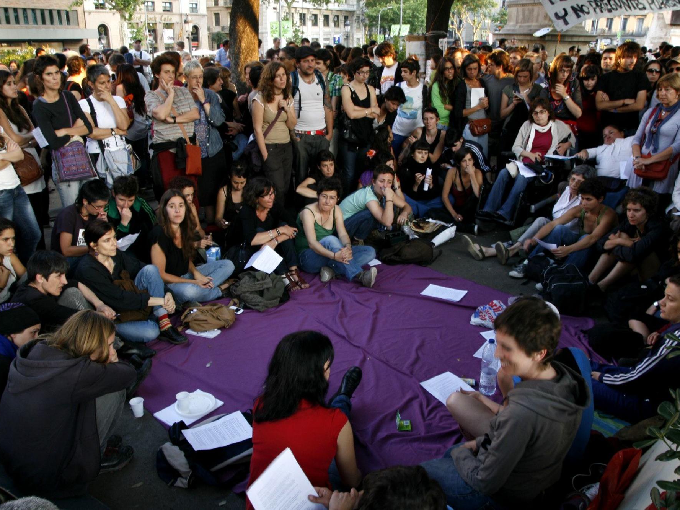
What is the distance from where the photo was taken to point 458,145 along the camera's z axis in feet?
23.1

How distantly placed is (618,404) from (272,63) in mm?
4527

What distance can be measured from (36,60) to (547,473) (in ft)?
19.6

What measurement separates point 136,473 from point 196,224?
2480 mm

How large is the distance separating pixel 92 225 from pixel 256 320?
154cm

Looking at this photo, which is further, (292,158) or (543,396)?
(292,158)

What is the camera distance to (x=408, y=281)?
18.3 feet

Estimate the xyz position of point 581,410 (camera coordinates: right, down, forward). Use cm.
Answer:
(102, 66, 230)

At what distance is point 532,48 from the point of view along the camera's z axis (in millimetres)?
10323

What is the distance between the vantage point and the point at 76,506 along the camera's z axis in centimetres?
270

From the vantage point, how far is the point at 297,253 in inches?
224

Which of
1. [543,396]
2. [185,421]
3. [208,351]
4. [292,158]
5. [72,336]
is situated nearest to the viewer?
[543,396]

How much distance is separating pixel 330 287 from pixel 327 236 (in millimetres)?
579

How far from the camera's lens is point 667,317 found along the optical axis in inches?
135

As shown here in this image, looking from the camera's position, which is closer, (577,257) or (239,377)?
(239,377)

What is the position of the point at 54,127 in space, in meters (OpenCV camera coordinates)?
(-2.67, -1.20, 5.14)

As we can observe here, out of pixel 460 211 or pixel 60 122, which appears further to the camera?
pixel 460 211

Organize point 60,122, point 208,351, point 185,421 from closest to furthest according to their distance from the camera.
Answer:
point 185,421 < point 208,351 < point 60,122

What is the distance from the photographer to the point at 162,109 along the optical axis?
18.4ft

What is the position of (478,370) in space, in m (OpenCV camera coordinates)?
(1.04, 0.86, 4.05)

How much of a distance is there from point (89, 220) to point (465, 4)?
49860 mm

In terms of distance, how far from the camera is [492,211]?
6.69 meters

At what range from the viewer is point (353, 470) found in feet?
8.53
